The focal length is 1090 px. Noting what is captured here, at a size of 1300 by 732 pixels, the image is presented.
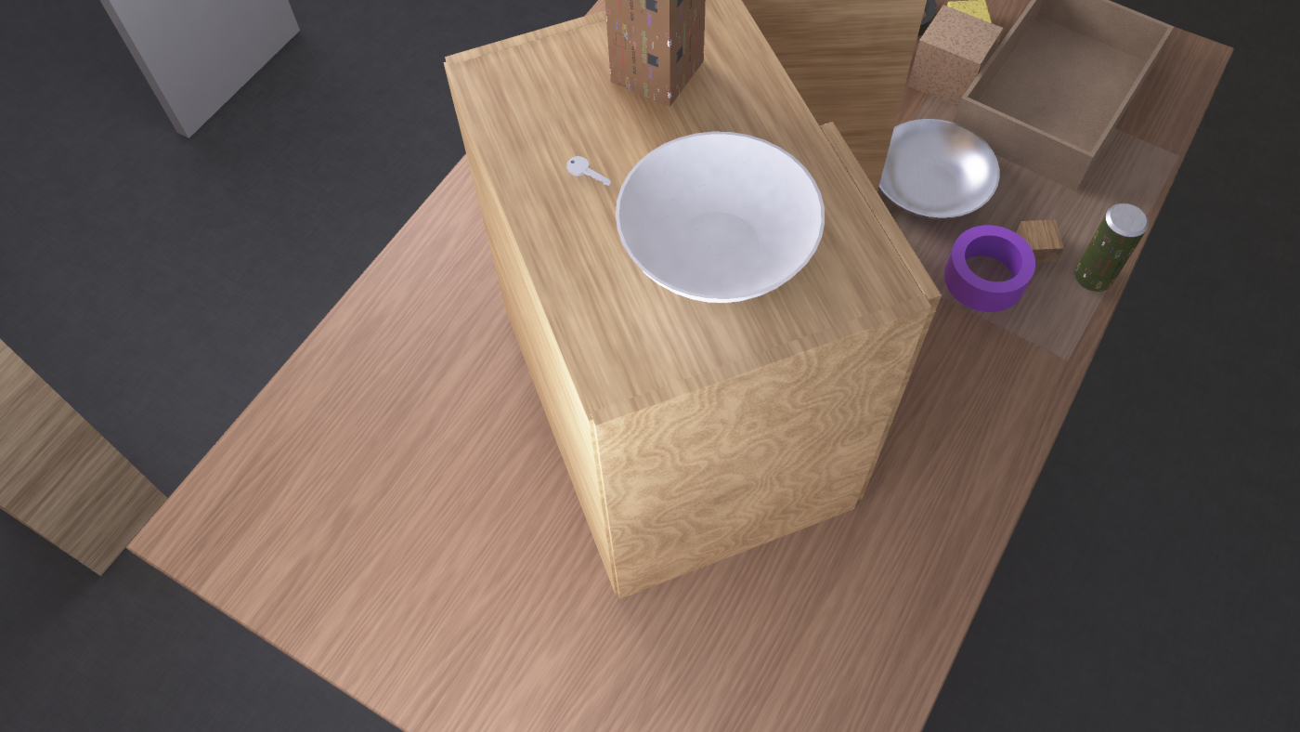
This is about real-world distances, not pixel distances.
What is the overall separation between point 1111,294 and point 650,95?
2.554 feet

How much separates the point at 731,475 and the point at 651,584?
10.23 inches

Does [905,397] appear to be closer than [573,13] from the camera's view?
Yes

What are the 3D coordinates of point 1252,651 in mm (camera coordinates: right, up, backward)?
(1132, -537, -2050)

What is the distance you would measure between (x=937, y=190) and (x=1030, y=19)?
36.2cm

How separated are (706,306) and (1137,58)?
43.87 inches

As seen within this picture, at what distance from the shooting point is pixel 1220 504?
7.200 ft

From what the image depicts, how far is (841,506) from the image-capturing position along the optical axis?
51.65 inches

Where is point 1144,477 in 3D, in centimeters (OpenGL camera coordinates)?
(101.0, -22.7, -222.7)

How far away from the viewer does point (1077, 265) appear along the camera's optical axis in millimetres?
1487

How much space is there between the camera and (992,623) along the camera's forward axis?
2.085 metres

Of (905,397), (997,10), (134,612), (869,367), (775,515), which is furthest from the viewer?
(134,612)

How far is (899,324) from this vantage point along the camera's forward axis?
943mm

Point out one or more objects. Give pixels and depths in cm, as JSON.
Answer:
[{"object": "bowl", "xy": [939, 169], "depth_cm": 159.0}]

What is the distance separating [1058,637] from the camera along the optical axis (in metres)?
2.070

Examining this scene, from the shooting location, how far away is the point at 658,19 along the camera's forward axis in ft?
3.166

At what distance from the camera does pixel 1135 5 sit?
288.8 centimetres

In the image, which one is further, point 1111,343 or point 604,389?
point 1111,343
